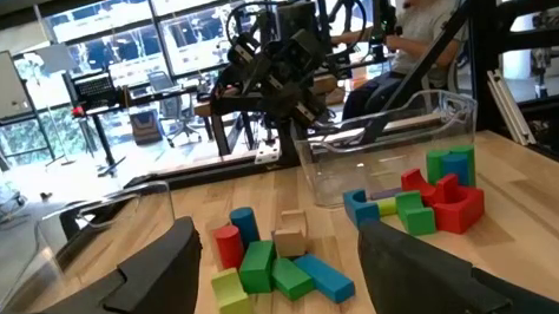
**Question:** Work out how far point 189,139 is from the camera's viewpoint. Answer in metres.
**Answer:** Roughly 4.153 metres

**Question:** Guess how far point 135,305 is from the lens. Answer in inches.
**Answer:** Roughly 2.3 inches

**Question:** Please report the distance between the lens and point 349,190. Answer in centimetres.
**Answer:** Roughly 58.1 centimetres

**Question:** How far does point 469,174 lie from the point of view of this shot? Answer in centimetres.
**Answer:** Roughly 49.4 centimetres

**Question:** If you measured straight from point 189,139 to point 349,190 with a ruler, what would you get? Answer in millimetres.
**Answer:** Roughly 3746 millimetres

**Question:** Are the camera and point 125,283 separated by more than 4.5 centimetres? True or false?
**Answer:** True

